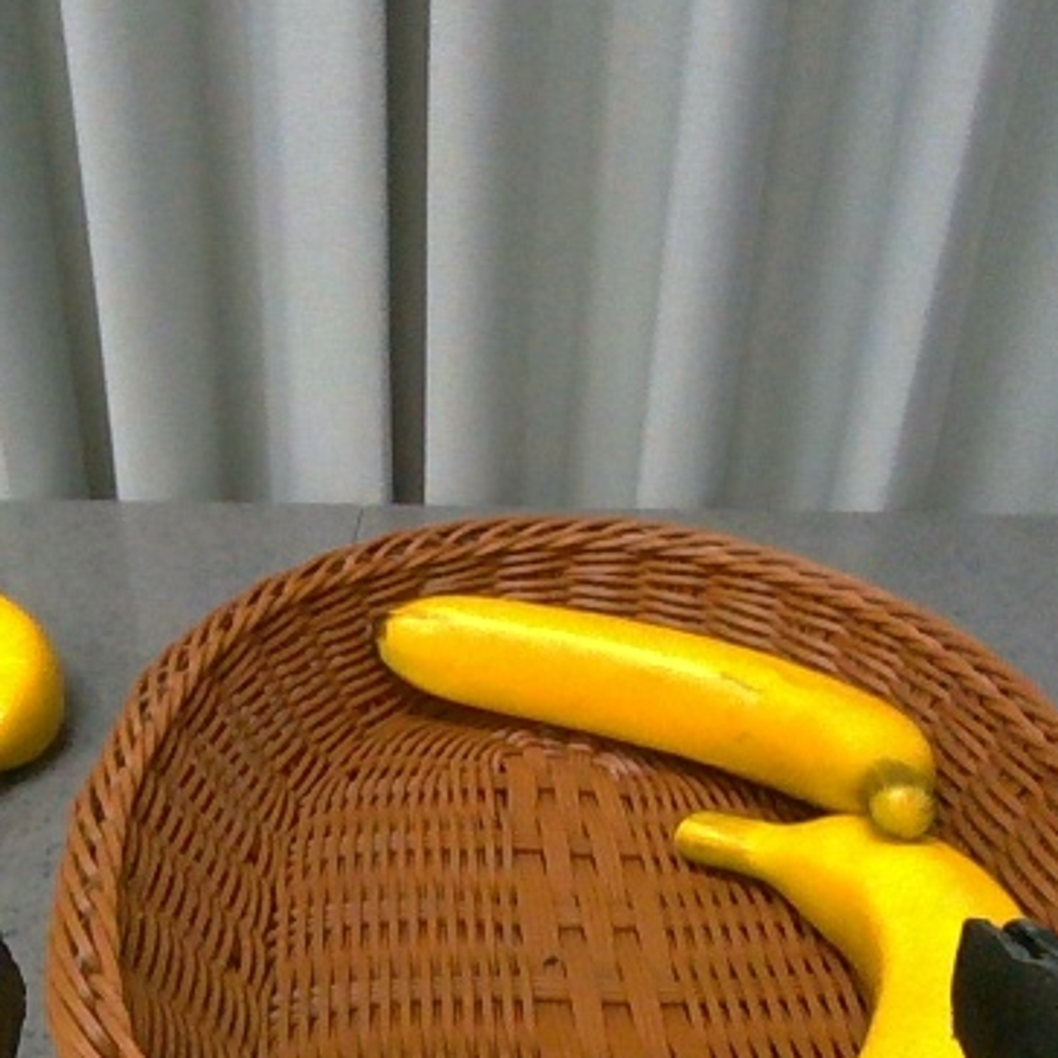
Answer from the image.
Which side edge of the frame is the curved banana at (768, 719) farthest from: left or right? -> left
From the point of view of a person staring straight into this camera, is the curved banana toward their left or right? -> left
